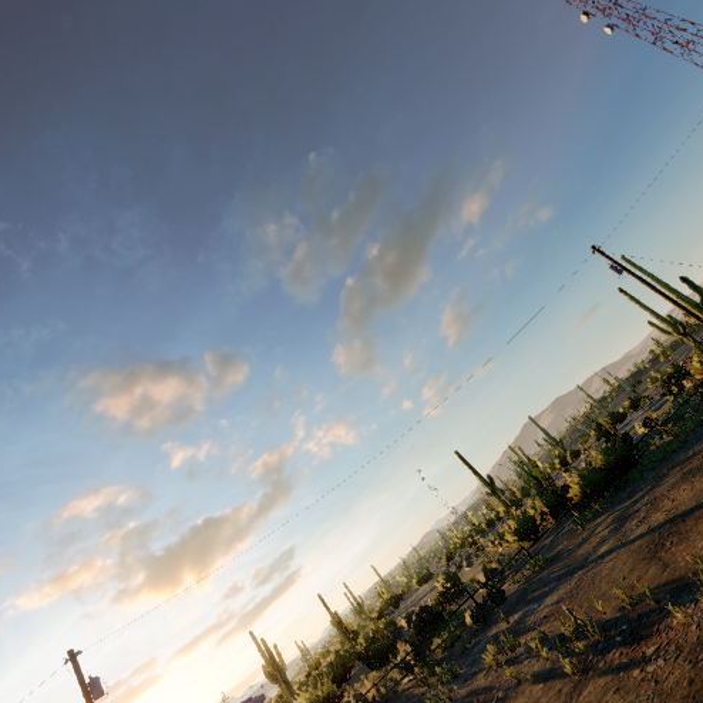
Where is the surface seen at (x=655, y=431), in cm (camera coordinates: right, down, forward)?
(1457, 395, 2193)

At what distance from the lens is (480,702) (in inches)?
361

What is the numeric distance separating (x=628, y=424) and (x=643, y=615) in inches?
1668

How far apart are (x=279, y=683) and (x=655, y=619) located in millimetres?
48737

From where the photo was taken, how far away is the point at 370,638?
3138 cm

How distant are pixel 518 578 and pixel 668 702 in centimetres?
1287

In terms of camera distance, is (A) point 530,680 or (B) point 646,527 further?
(B) point 646,527

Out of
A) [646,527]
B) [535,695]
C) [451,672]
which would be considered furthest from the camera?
[451,672]

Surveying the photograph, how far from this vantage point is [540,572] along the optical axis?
15.9 m

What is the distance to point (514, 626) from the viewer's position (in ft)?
40.0

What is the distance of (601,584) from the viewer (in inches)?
394

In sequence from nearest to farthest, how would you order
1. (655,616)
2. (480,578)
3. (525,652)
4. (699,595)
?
(699,595), (655,616), (525,652), (480,578)

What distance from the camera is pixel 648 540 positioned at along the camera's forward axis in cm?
1019

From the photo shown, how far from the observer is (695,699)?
4.65 metres

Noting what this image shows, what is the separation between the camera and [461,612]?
59.1 ft

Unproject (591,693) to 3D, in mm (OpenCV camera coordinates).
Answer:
(3361, 4822, 6303)

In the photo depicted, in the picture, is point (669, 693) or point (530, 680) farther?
point (530, 680)

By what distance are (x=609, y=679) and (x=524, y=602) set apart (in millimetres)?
8248

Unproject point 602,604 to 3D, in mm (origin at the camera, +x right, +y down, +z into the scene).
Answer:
(4680, 4740, 8424)

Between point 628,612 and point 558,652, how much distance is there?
148 cm

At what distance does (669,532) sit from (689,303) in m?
26.0

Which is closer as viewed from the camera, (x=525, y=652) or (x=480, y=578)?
(x=525, y=652)

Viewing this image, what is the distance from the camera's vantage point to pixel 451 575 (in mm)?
30716
